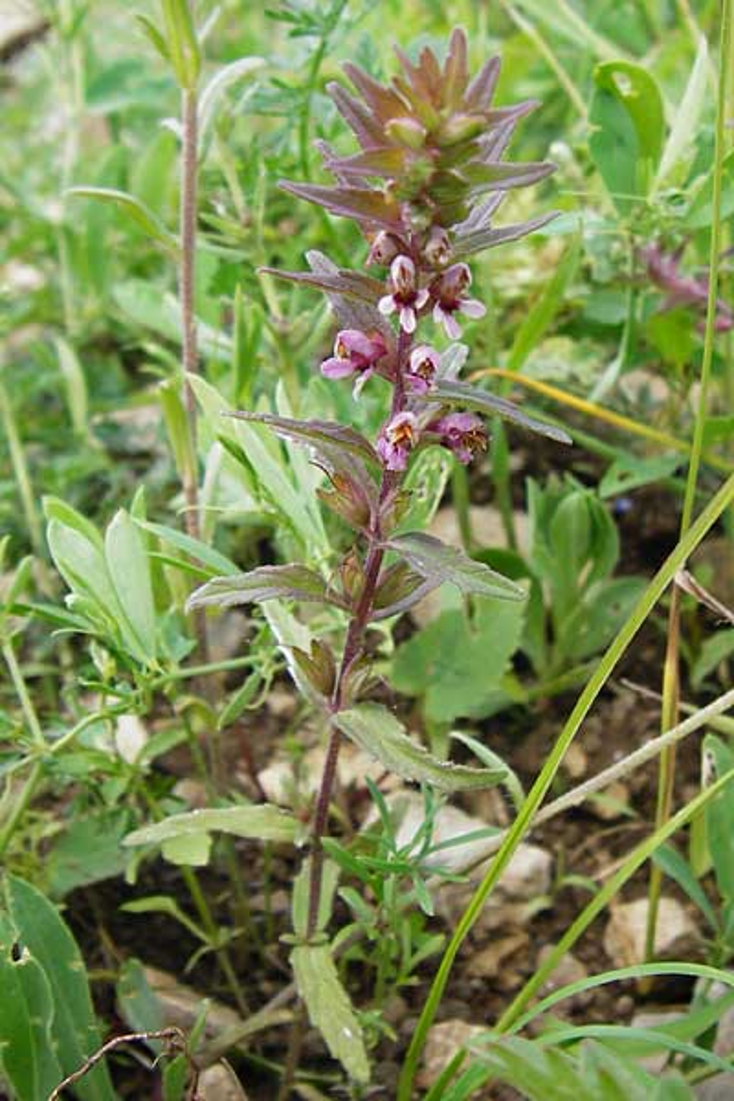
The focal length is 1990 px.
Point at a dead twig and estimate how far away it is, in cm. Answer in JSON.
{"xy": [133, 1039], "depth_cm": 32.4}
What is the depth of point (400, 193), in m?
0.281
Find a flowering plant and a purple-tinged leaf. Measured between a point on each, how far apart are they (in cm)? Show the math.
Flowering plant: at (382, 318), depth ≈ 30.7 cm
Purple-tinged leaf: at (408, 751), depth ≈ 30.4 cm
Difference across the image ≈ 6.7 cm
Depth difference = 30.7 - 30.4 = 0.3 cm
Total distance = √(difference across the image² + depth difference²) = √(6.7² + 0.3²) = 6.7 cm
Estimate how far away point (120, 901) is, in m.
0.384
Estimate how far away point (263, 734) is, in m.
0.414
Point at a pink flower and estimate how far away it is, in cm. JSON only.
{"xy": [402, 294], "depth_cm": 28.8}
